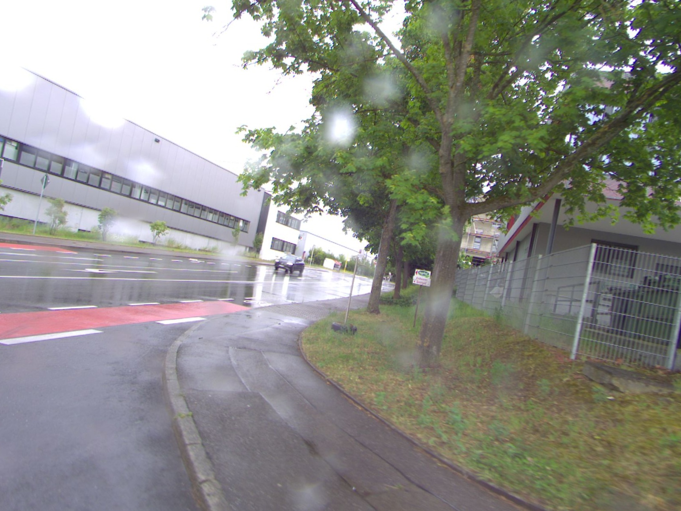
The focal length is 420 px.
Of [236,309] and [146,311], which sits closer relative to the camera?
[146,311]

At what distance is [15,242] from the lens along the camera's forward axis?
698 inches

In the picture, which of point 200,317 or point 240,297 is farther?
point 240,297

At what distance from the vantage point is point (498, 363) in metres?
5.77

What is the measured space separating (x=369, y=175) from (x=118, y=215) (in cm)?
3469

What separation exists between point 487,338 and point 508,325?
0.80 metres

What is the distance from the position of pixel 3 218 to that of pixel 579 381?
93.0ft

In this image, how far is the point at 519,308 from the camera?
892 centimetres

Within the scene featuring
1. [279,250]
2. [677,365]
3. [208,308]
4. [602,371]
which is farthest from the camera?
[279,250]

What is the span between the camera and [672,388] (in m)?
4.23

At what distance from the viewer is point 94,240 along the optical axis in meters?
27.6

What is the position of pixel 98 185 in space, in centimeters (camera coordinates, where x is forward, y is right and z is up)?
(3249, -1900, 532)

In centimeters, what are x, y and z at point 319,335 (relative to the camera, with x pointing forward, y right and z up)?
(900, -47, -165)

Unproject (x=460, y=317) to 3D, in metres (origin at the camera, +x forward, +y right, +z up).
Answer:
(11.94, 3.38, -1.68)

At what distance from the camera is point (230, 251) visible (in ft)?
148

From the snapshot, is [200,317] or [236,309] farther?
[236,309]

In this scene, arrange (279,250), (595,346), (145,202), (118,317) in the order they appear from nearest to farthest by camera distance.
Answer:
(595,346) → (118,317) → (145,202) → (279,250)

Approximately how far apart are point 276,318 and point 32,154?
3273 cm

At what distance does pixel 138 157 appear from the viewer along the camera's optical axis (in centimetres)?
3531

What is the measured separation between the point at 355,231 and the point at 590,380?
1031 centimetres

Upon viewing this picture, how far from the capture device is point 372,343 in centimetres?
876

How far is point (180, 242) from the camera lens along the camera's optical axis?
136ft

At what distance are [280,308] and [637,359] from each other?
370 inches
